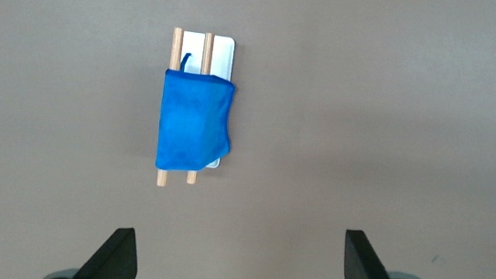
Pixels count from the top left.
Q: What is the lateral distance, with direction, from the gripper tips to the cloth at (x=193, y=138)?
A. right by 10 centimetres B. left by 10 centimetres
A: B. left by 10 centimetres
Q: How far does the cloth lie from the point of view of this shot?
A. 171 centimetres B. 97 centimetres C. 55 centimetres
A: C. 55 centimetres
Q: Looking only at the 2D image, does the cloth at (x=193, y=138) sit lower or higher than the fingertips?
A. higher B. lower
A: A. higher
